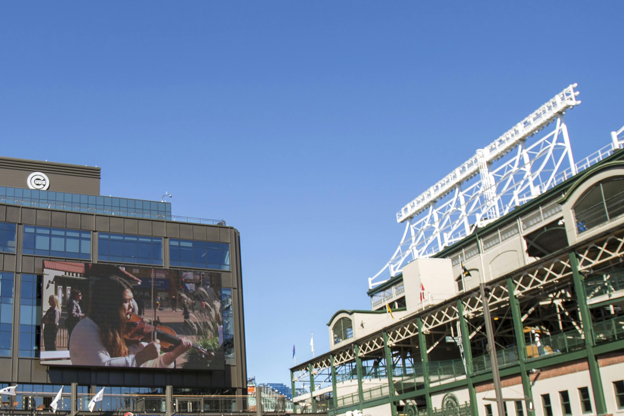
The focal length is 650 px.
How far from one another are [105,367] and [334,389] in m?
18.2

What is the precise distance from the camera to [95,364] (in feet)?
153

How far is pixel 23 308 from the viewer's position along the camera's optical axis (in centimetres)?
4851

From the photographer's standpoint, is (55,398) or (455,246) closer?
(55,398)

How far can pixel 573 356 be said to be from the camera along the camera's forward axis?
119ft

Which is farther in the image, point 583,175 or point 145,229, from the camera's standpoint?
point 145,229

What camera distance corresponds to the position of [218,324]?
5318 cm

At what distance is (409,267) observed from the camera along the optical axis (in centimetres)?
4968

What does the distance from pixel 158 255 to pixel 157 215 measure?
10.8 metres

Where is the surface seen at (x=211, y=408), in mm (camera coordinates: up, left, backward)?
(-15940, 7933, -49659)

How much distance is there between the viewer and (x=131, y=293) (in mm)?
50160

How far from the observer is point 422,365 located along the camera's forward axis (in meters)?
45.7

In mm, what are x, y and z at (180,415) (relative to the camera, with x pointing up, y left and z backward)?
(-15127, 9559, -45280)

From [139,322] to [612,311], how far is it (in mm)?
31529

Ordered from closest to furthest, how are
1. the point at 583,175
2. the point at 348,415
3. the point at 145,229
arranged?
the point at 583,175 < the point at 348,415 < the point at 145,229

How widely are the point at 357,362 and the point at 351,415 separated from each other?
196 inches

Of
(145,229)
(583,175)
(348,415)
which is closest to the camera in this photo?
(583,175)

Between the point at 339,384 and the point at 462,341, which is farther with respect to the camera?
the point at 339,384

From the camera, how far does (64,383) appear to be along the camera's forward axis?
47.5m

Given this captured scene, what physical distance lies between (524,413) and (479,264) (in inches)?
542

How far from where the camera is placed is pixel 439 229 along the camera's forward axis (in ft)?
202

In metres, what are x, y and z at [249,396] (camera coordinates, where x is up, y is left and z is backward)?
(-14.91, 4.94, -50.12)

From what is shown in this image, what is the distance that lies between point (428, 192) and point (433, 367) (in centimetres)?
2370
